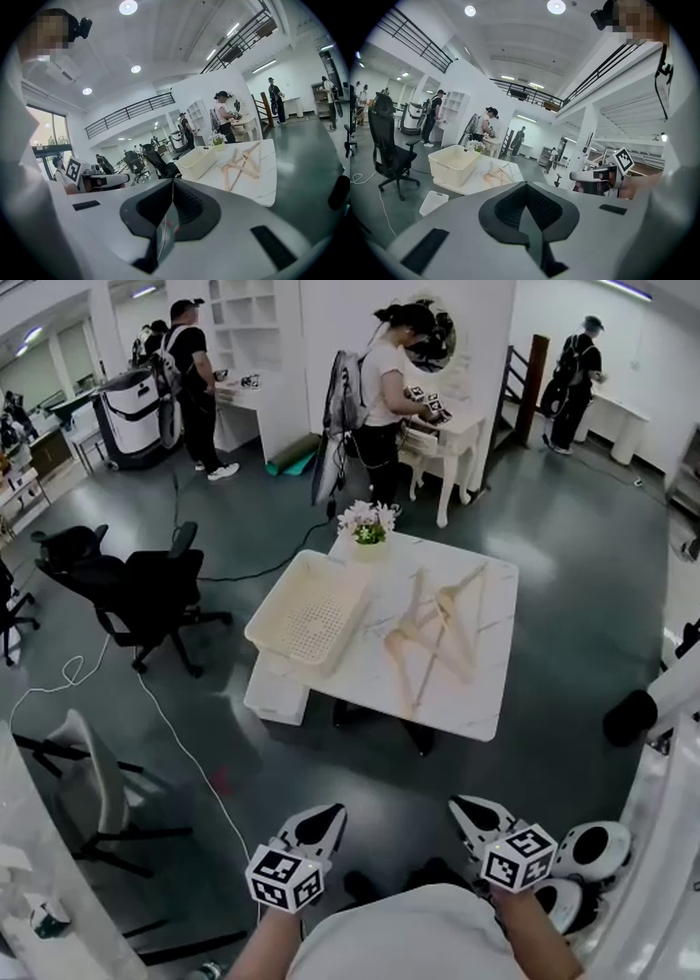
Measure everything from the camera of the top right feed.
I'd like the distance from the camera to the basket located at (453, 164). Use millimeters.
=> About 570 millimeters.
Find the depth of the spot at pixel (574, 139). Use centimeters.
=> Roughly 482.9 centimeters.
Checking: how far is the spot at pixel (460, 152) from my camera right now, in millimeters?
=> It's 661 millimeters away.
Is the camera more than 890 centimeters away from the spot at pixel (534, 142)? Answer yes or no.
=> no
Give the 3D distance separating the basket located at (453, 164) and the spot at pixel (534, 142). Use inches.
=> Close to 175.2 inches.
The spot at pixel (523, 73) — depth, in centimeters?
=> Roughly 479.5 centimeters.
